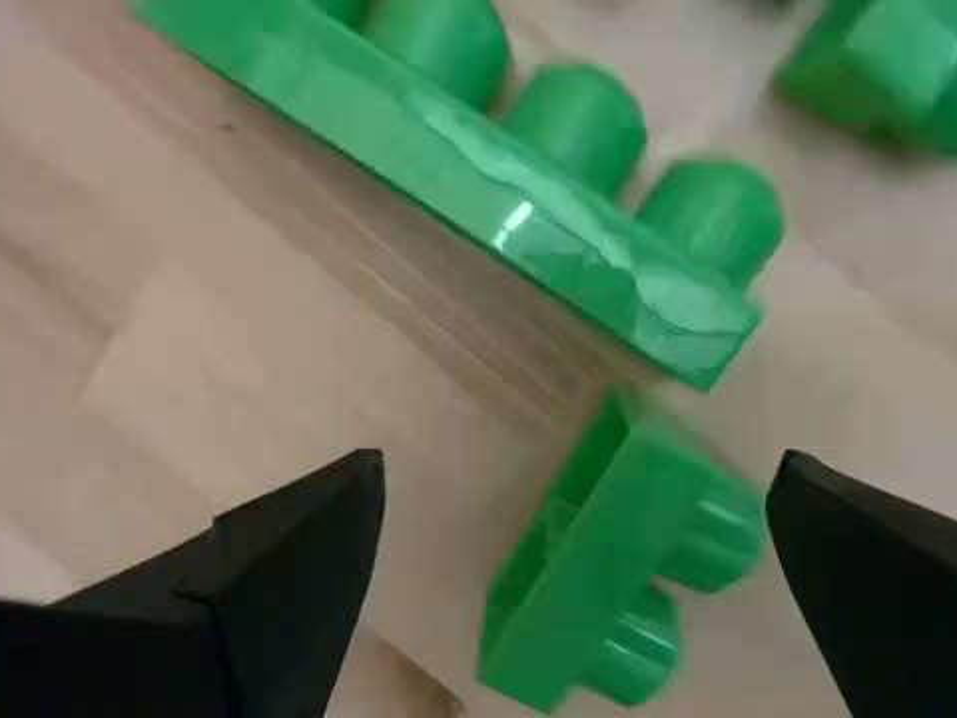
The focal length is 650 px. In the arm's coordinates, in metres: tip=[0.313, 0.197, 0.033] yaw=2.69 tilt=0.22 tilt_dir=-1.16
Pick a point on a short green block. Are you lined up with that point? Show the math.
Short green block: at (629, 549)
Where the gripper would land: (591, 434)
Offset right in the picture: about 0.008 m
Offset up in the picture: about -0.013 m
Picture right, in the arm's axes = (cos(yaw), sin(yaw)) = (cos(2.69), sin(2.69)) = (-0.900, 0.436)
Picture up, in the arm's axes = (-sin(yaw), cos(yaw)) = (-0.436, -0.900)
Move = offset right * picture right + offset up * picture up = 0.008 * (-0.900, 0.436) + (-0.013) * (-0.436, -0.900) = (-0.002, 0.015) m
Target = tip + move = (0.313, 0.197) + (-0.002, 0.015) = (0.311, 0.212) m
Length of the move = sqrt((-0.002)^2 + 0.015^2) = 0.015 m
Lined up (within 0.02 m)? 0.015 < 0.02, so yes
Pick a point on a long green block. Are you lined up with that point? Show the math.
Long green block: at (519, 168)
Where the gripper would land: (591, 434)
Offset right in the picture: about -0.012 m
Offset up in the picture: about 0.050 m
Picture right, in the arm's axes = (cos(yaw), sin(yaw)) = (cos(2.69), sin(2.69)) = (-0.900, 0.436)
Picture up, in the arm's axes = (-sin(yaw), cos(yaw)) = (-0.436, -0.900)
Move = offset right * picture right + offset up * picture up = -0.012 * (-0.900, 0.436) + 0.050 * (-0.436, -0.900) = (-0.011, -0.050) m
Target = tip + move = (0.313, 0.197) + (-0.011, -0.050) = (0.302, 0.147) m
Length of the move = sqrt((-0.011)^2 + (-0.050)^2) = 0.051 m
Lined up (within 0.02 m)? 0.051 >= 0.02, so no
